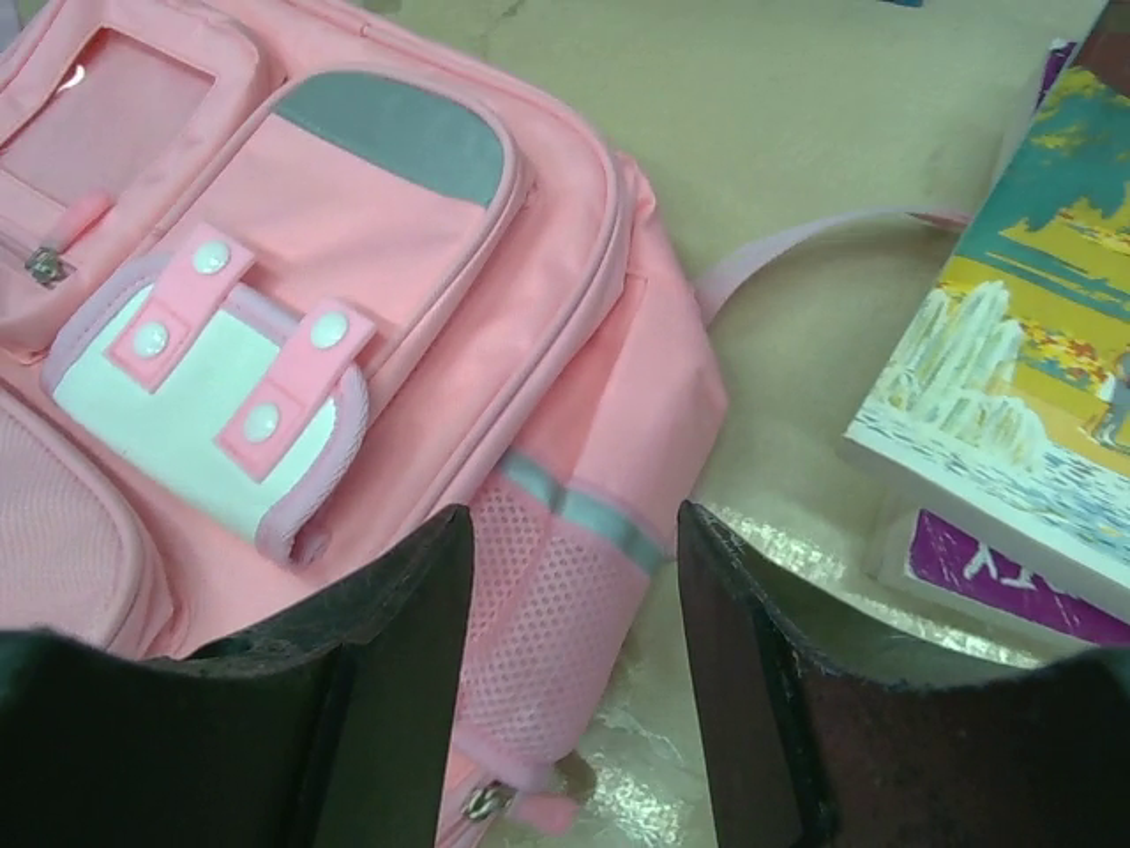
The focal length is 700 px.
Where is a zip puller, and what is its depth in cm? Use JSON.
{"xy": [89, 211], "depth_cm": 24.6}
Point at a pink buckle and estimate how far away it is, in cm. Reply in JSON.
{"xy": [301, 380], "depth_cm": 20.3}
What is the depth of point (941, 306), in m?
0.20
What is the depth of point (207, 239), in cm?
22.8
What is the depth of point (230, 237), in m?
0.23
